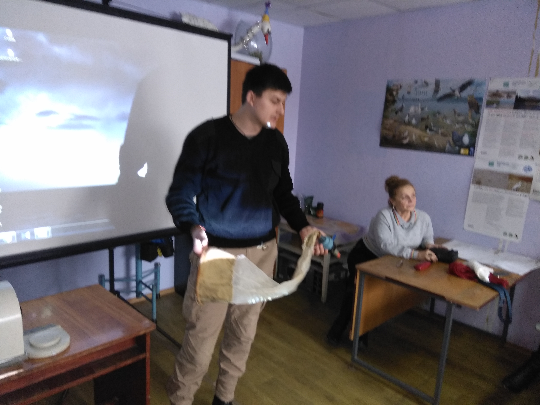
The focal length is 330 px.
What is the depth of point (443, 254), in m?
2.310
